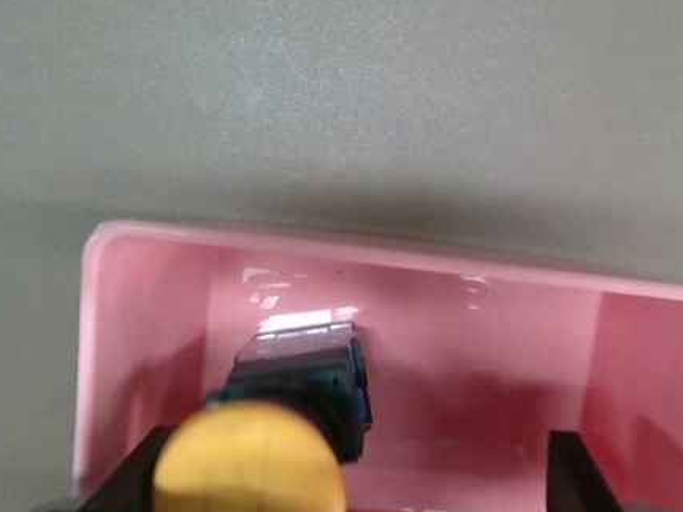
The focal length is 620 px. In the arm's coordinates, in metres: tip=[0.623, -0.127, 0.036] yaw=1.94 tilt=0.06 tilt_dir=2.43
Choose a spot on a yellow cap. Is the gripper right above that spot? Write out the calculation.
Yellow cap: pixel (248, 481)
Where the gripper would land: (372, 411)
Offset right in the image ≈ -0.023 m
Offset up in the image ≈ 0.015 m (measured parallel to the ground, though from here the point appears below the landing spot)
Image right, in the arm's axes = (cos(yaw), sin(yaw)) = (cos(1.94), sin(1.94)) = (-0.361, 0.933)
Image up, in the arm's axes = (-sin(yaw), cos(yaw)) = (-0.933, -0.361)
Move = offset right × image right + offset up × image up = -0.023 × (-0.361, 0.933) + 0.015 × (-0.933, -0.361) = (-0.006, -0.027) m
New position = tip + move = (0.623, -0.127) + (-0.006, -0.027) = (0.617, -0.154) m
Distance to move = √((-0.006)² + (-0.027)²) = 0.028 m
Lined up (within 0.02 m)? 0.028 ≥ 0.02, so no
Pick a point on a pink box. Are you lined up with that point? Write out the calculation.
Pink box: pixel (495, 351)
Where the gripper would land: (372, 411)
Offset right in the image ≈ 0.041 m
Offset up in the image ≈ 0.013 m
Image right, in the arm's axes = (cos(yaw), sin(yaw)) = (cos(1.94), sin(1.94)) = (-0.361, 0.933)
Image up, in the arm's axes = (-sin(yaw), cos(yaw)) = (-0.933, -0.361)
Move = offset right × image right + offset up × image up = 0.041 × (-0.361, 0.933) + 0.013 × (-0.933, -0.361) = (-0.027, 0.034) m
New position = tip + move = (0.623, -0.127) + (-0.027, 0.034) = (0.596, -0.093) m
Distance to move = √((-0.027)² + 0.034²) = 0.043 m
Lined up (within 0.02 m)? 0.043 ≥ 0.02, so no
